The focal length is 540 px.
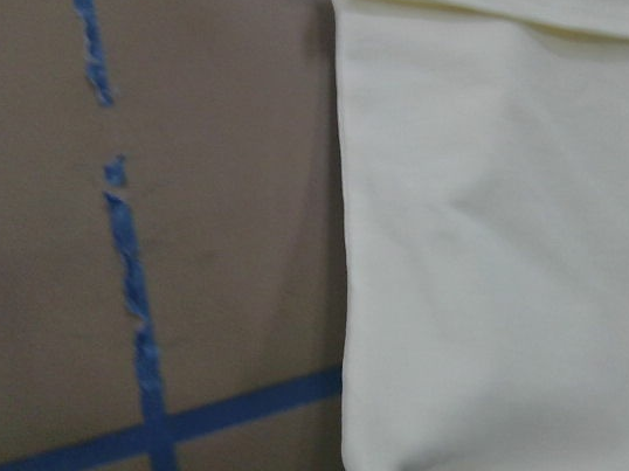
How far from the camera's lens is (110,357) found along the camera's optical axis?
0.209m

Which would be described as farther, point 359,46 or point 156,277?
point 359,46

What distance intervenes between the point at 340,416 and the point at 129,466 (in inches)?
3.06

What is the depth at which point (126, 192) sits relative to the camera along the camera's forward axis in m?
0.233

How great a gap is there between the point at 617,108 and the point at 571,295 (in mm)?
98

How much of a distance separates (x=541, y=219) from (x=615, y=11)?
0.126 metres

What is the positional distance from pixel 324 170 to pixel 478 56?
9.5 centimetres

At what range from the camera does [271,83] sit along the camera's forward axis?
254 millimetres

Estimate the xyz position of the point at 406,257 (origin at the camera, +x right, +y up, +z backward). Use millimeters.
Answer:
(37, -9, -219)

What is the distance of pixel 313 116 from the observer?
0.807 feet

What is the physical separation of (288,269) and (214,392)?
5.4 centimetres

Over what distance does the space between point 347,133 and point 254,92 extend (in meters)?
0.048

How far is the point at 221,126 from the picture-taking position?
0.804 feet

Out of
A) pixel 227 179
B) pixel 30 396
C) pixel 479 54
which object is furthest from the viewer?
pixel 479 54

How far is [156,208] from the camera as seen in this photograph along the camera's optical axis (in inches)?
9.06

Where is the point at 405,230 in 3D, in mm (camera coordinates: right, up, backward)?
(37, 2, -223)

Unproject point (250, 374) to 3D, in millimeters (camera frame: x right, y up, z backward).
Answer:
(-24, -52, -206)

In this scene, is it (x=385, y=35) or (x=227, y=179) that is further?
(x=385, y=35)

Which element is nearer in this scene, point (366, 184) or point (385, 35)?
point (366, 184)

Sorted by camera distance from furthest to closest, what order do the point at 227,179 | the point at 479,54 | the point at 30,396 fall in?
1. the point at 479,54
2. the point at 227,179
3. the point at 30,396

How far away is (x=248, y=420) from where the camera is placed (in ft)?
0.660

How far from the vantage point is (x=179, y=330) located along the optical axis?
0.695ft

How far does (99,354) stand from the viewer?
209 millimetres
